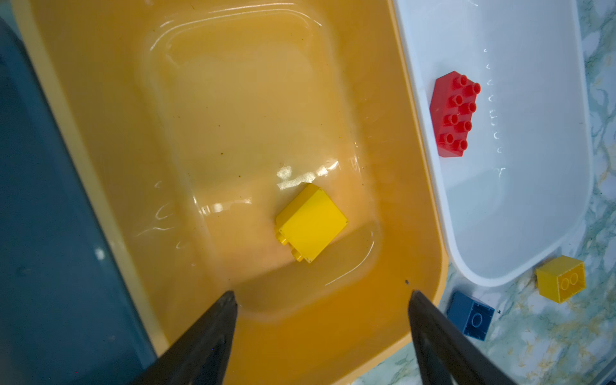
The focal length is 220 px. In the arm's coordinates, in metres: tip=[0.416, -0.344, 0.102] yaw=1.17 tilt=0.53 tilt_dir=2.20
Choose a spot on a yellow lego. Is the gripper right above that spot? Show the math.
Yellow lego: pixel (311, 221)
Spot straight below the gripper: (295, 257)
Error right in the image ≈ 0.010 m
Error up in the image ≈ 0.024 m
Image right, in the arm's axes = (cos(yaw), sin(yaw)) = (cos(1.17), sin(1.17)) = (0.390, 0.921)
Image up, in the arm's axes = (-sin(yaw), cos(yaw)) = (-0.921, 0.390)
Move = error right · image right + error up · image up = 0.010 · (0.390, 0.921) + 0.024 · (-0.921, 0.390) = (-0.018, 0.019) m
New position = tip + move = (0.416, -0.344) + (-0.018, 0.019) = (0.398, -0.325) m
Length of the move = √((-0.018)² + 0.019²) = 0.026 m
Lined up (within 0.02 m)? 0.026 ≥ 0.02, so no
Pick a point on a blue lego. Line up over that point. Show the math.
Blue lego: pixel (469, 313)
Spot straight below the gripper: (295, 257)
Error right in the image ≈ 0.171 m
Error up in the image ≈ -0.073 m
Image right, in the arm's axes = (cos(yaw), sin(yaw)) = (cos(1.17), sin(1.17)) = (0.390, 0.921)
Image up, in the arm's axes = (-sin(yaw), cos(yaw)) = (-0.921, 0.390)
Move = error right · image right + error up · image up = 0.171 · (0.390, 0.921) + (-0.073) · (-0.921, 0.390) = (0.134, 0.129) m
New position = tip + move = (0.416, -0.344) + (0.134, 0.129) = (0.550, -0.215) m
Length of the move = √(0.134² + 0.129²) = 0.186 m
Lined up already (within 0.02 m)? 0.186 ≥ 0.02, so no
